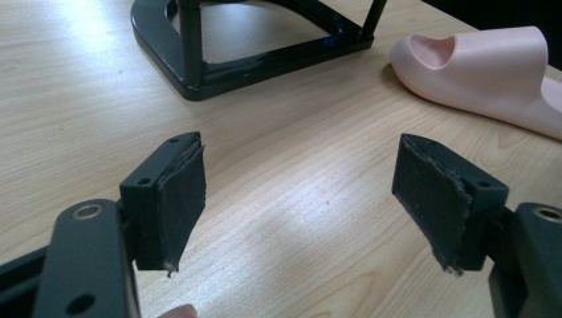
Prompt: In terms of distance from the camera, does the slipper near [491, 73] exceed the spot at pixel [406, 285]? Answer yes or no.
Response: yes

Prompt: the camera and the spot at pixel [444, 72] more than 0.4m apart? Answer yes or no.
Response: no

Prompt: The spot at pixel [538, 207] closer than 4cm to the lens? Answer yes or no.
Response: no

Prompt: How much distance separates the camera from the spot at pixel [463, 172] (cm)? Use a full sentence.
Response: From the lens, the spot at pixel [463, 172] is about 7.8cm away.

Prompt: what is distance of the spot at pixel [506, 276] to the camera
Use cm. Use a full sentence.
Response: The distance between the lens and the spot at pixel [506, 276] is 6.7cm.

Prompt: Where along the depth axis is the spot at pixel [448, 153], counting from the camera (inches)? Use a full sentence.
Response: In camera coordinates, the spot at pixel [448, 153] has a depth of 3.6in.

